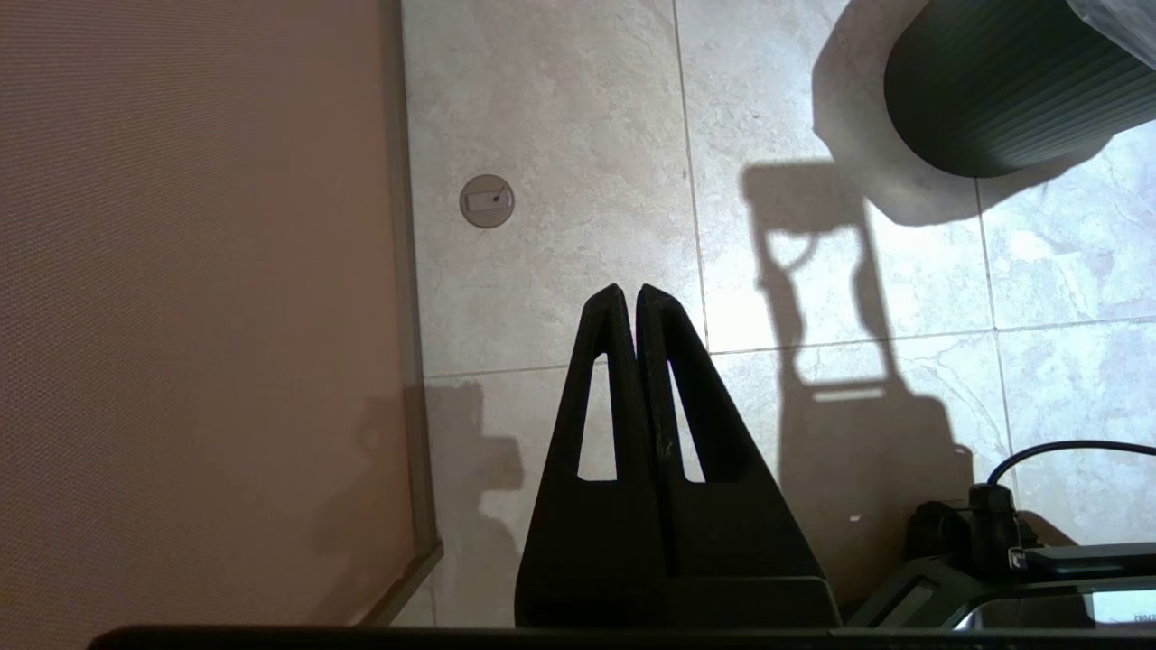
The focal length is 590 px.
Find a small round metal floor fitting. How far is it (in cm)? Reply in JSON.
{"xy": [488, 195], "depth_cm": 63.3}
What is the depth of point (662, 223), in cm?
62.9
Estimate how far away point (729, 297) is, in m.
0.622
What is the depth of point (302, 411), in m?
0.378
